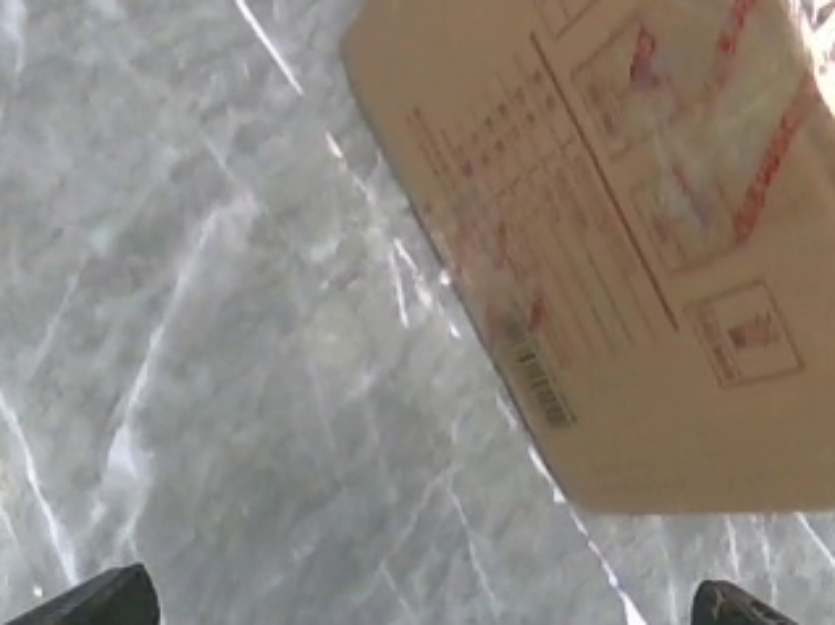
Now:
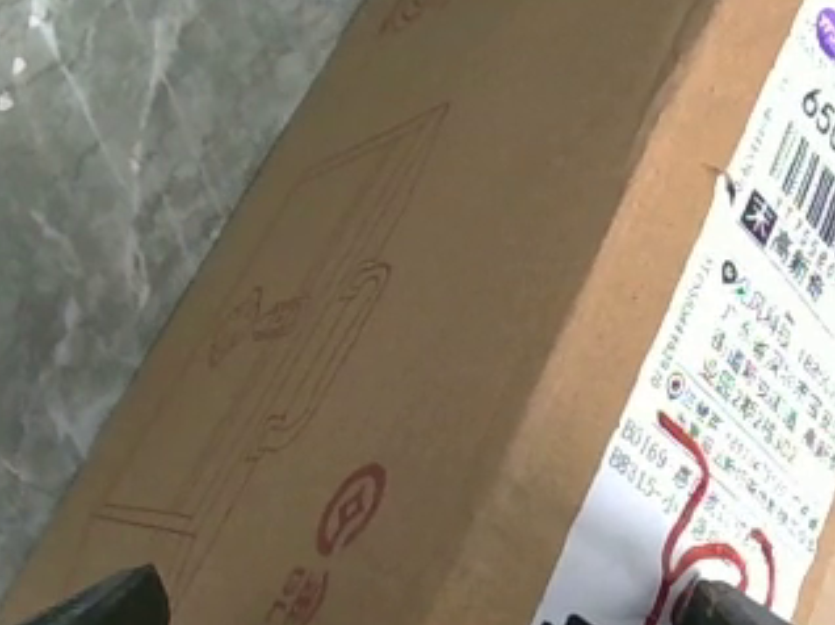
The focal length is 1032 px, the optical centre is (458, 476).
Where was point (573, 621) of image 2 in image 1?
moved
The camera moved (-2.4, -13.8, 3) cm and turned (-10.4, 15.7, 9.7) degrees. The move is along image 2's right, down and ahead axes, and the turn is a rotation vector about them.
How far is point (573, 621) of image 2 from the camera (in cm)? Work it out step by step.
In image 1: it moved, so can't triangulate
Depth by eye ~ 13.2 cm
